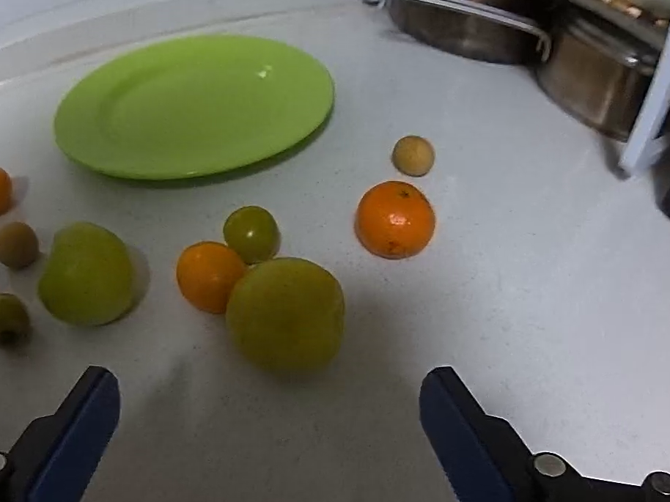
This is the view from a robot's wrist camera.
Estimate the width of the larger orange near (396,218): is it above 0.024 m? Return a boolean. true
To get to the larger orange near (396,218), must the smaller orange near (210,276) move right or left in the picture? right
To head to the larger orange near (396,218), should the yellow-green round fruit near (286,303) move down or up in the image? up
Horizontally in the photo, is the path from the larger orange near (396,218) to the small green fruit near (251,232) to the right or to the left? left
